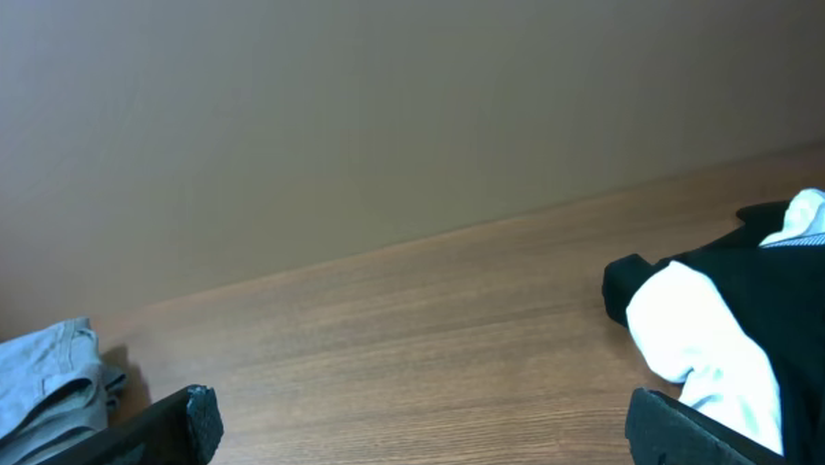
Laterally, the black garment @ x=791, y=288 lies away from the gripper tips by 10 inches right.
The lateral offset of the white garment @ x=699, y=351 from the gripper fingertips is 7 inches right.
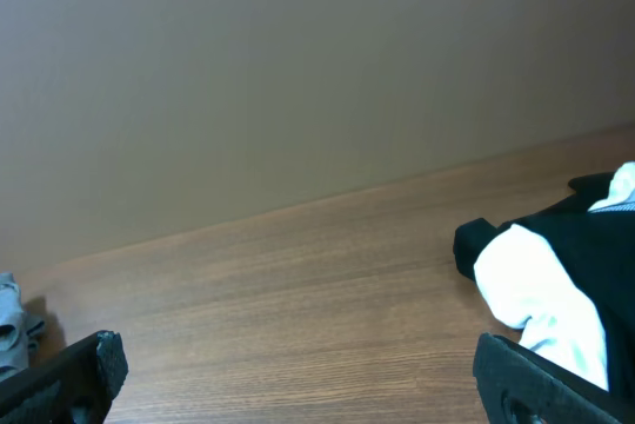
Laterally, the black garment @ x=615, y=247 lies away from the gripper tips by 10 inches right.
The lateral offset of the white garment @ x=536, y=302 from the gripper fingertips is 7 inches right.
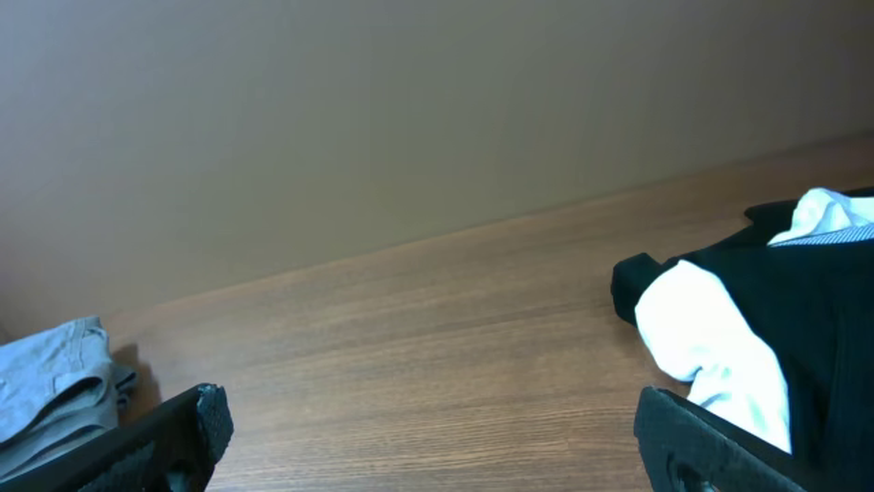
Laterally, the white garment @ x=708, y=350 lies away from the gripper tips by 7 inches right.
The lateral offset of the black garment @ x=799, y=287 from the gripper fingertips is 10 inches right.
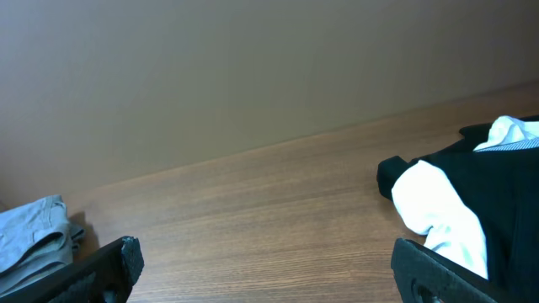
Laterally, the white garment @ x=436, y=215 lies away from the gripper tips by 7 inches right.
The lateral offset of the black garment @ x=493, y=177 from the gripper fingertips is 10 inches right.
